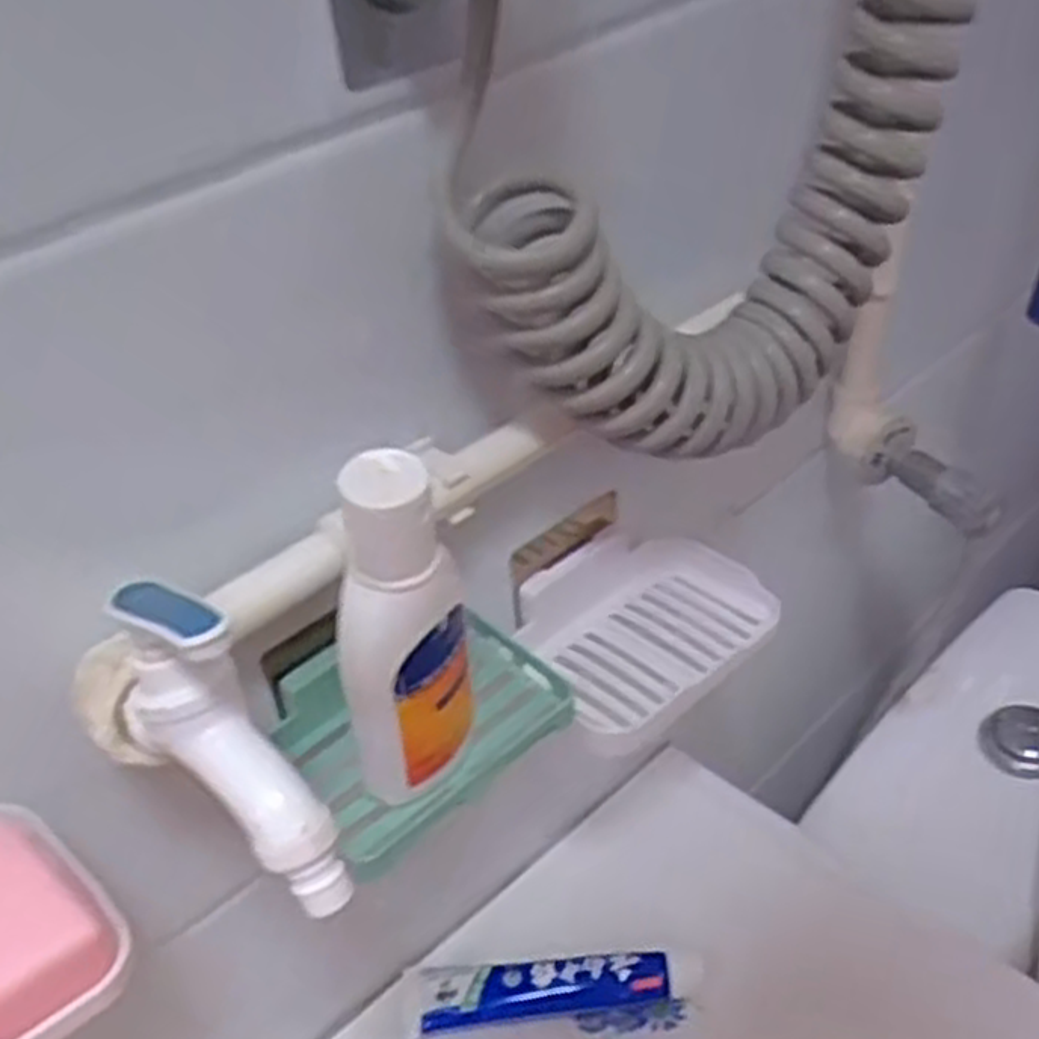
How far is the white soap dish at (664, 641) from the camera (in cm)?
59.8
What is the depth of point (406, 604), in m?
0.408
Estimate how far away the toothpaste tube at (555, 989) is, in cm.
65.3
